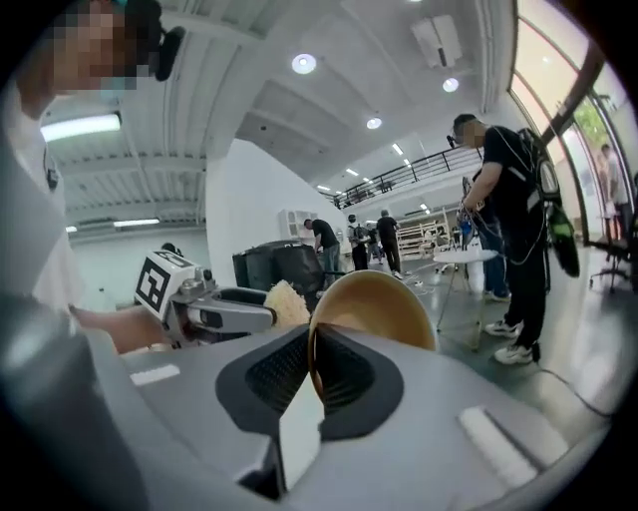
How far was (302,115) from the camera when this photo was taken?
4.443 m

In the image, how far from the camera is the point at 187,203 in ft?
10.084

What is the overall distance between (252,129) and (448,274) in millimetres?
7288

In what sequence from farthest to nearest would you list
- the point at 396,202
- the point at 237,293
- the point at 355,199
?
the point at 355,199
the point at 396,202
the point at 237,293

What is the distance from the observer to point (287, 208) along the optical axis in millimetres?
3522

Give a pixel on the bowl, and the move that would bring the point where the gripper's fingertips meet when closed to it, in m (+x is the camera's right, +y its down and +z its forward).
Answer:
(375, 307), offset (0.069, 0.008, 0.036)

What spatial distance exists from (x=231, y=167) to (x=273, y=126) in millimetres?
3597

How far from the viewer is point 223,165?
71.13 inches

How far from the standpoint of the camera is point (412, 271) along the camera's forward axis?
3438 mm

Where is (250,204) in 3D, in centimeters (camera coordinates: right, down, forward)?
(-130.5, -90.2, 286.9)

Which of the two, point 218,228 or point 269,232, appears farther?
point 269,232

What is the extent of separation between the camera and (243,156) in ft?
9.279

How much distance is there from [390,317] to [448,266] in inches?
156.94

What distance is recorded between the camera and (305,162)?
7150 millimetres

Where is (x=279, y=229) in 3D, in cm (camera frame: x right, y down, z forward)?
(-78.7, -43.3, 329.3)

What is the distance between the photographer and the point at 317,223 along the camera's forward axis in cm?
293.8

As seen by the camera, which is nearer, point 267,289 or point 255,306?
point 255,306

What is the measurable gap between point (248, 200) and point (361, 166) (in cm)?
650.9
